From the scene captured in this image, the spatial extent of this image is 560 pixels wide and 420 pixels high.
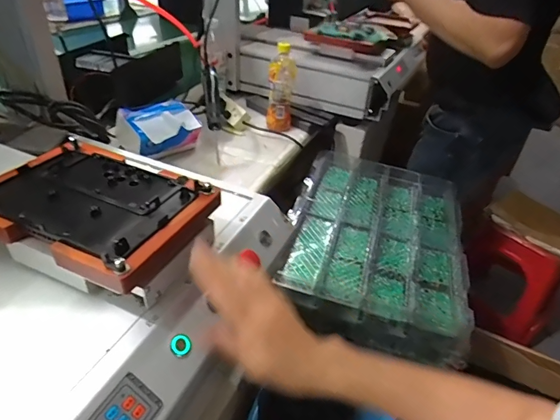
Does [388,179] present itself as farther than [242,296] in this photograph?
Yes

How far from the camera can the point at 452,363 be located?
67.2 centimetres

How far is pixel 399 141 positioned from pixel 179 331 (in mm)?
1413

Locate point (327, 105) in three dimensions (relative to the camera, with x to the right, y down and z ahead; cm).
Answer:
(13.0, -28.7, 107.2)

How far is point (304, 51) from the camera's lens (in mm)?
1074

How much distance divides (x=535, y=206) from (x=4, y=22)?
1425 mm

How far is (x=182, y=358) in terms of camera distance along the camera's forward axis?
37.6 centimetres

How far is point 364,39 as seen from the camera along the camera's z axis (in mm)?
1029

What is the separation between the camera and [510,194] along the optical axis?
4.057 feet

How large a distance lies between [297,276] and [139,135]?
0.429 metres

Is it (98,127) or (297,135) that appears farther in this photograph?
(297,135)

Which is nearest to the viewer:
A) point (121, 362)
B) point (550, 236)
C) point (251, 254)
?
point (121, 362)

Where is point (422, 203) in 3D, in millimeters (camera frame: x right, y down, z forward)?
(343, -15, 936)

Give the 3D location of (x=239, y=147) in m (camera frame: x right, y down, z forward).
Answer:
(-0.095, -0.150, 0.950)

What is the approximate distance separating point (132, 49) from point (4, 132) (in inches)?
58.11

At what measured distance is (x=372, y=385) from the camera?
0.388 meters

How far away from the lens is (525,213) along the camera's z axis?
1.236m

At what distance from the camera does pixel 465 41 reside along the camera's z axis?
73.7 centimetres

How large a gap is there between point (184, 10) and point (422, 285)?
5.557 feet

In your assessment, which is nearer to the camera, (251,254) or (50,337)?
(50,337)

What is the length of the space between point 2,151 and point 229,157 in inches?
17.85

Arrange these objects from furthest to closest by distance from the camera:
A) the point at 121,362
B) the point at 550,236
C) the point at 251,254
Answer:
1. the point at 550,236
2. the point at 251,254
3. the point at 121,362

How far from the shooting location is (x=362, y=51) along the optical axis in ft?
3.334
